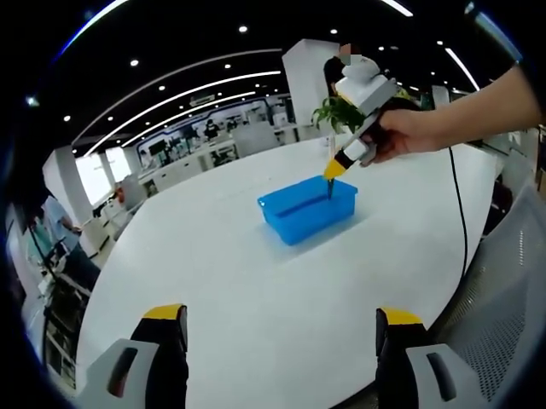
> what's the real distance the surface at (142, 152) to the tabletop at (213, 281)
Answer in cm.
555 centimeters.
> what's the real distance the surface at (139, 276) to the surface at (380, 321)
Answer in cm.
45 centimeters.
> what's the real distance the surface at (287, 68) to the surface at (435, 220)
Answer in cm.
365 centimeters.
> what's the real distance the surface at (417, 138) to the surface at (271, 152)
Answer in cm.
91 centimeters.
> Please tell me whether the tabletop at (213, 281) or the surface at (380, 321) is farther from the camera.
The tabletop at (213, 281).
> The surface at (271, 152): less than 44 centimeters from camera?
Nope.
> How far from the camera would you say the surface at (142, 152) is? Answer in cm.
369 centimeters.
